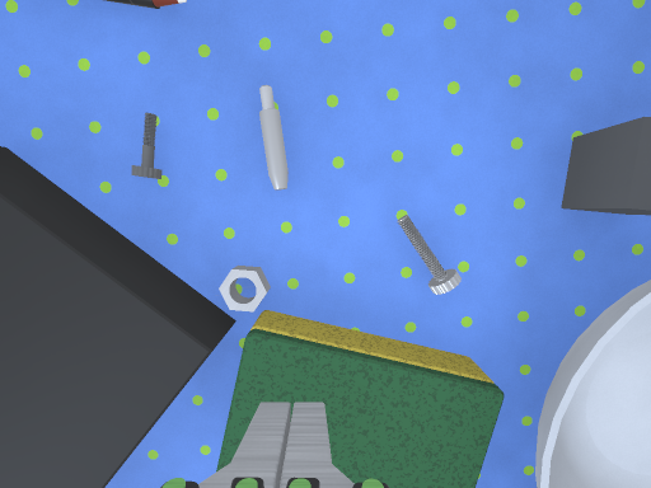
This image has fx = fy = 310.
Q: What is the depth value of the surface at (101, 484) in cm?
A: 12.8 cm.
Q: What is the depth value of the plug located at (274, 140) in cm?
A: 13.8 cm.
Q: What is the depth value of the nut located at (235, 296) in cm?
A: 14.9 cm.
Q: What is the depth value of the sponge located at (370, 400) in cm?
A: 12.7 cm.
